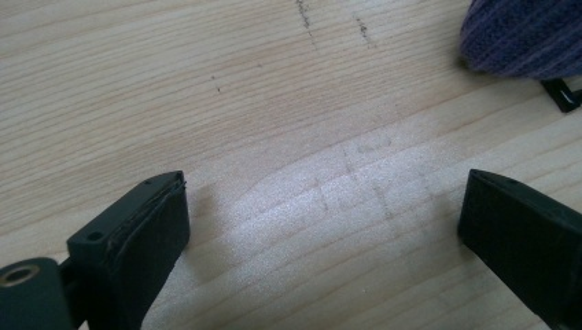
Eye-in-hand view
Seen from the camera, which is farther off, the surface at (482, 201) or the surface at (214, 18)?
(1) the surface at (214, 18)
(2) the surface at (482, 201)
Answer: 1
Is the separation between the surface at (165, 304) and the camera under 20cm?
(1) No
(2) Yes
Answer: 2
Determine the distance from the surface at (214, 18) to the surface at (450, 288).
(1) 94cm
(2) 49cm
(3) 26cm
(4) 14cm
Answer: 4
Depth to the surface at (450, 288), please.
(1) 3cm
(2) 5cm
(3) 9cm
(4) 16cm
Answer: 3
